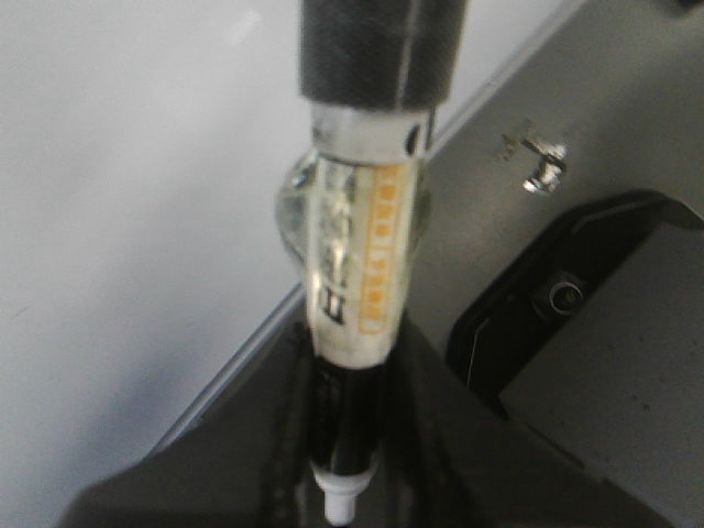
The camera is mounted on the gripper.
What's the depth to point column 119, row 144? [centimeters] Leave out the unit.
22.5
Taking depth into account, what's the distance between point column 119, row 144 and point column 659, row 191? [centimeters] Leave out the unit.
99.3
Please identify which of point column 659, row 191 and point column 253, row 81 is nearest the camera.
point column 253, row 81
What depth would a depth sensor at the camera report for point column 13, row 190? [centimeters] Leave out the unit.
20.8
